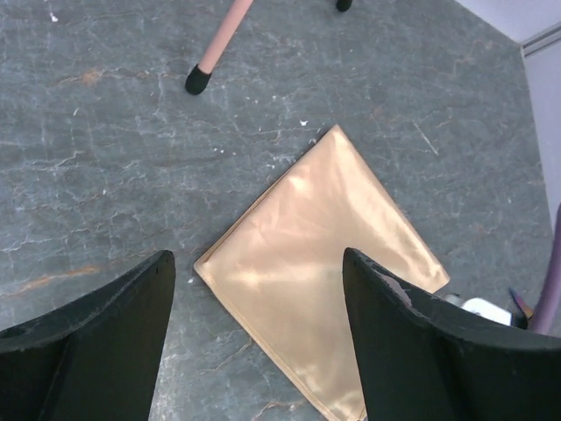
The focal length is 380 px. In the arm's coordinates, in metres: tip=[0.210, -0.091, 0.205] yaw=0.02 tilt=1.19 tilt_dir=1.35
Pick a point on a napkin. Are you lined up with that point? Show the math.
Napkin: at (314, 254)
Going straight down, the gripper lands at: (138, 284)
Offset right in the picture ≈ 0.187 m
Offset up in the picture ≈ 0.035 m
Picture right, in the arm's axes = (cos(yaw), sin(yaw)) = (cos(0.02), sin(0.02)) = (1.000, 0.020)
Picture up, in the arm's axes = (-sin(yaw), cos(yaw)) = (-0.020, 1.000)
Move = offset right * picture right + offset up * picture up = 0.187 * (1.000, 0.020) + 0.035 * (-0.020, 1.000) = (0.186, 0.039) m
Target = tip + move = (0.210, -0.091) + (0.186, 0.039) = (0.396, -0.052) m
Length of the move = sqrt(0.186^2 + 0.039^2) = 0.190 m
Lined up (within 0.02 m)? 0.190 >= 0.02, so no
